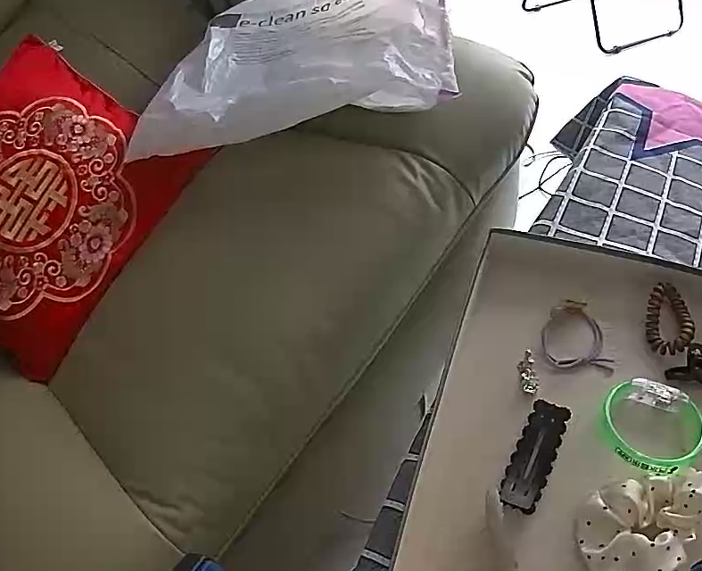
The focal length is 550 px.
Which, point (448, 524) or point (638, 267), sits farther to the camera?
point (638, 267)

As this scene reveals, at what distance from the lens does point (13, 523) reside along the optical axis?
1.599 ft

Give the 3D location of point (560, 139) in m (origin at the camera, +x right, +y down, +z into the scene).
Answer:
(0.277, -0.212, 0.707)

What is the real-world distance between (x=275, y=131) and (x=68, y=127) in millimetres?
309

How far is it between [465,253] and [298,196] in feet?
0.748

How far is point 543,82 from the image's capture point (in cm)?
148.6

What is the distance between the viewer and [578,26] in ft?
5.469

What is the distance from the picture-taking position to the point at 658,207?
0.453 m

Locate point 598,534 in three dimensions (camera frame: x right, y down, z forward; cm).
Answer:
(15.5, 15.6, 29.7)

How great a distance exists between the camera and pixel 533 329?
402mm

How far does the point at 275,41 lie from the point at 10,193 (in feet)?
1.383

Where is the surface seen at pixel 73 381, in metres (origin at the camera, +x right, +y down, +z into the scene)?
(-0.361, 0.103, 0.639)

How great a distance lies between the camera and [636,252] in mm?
425

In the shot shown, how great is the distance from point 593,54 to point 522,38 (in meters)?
0.241

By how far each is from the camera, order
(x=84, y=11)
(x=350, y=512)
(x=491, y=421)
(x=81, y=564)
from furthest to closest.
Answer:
(x=84, y=11) → (x=350, y=512) → (x=81, y=564) → (x=491, y=421)

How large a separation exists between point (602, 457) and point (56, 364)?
0.664 m

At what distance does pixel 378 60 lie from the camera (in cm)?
62.4

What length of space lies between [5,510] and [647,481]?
63.2cm

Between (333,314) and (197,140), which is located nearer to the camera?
(333,314)

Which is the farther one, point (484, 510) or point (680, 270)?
point (680, 270)

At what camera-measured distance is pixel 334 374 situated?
595mm

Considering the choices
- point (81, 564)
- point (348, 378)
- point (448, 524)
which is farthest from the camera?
point (348, 378)

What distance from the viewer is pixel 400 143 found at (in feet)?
2.214
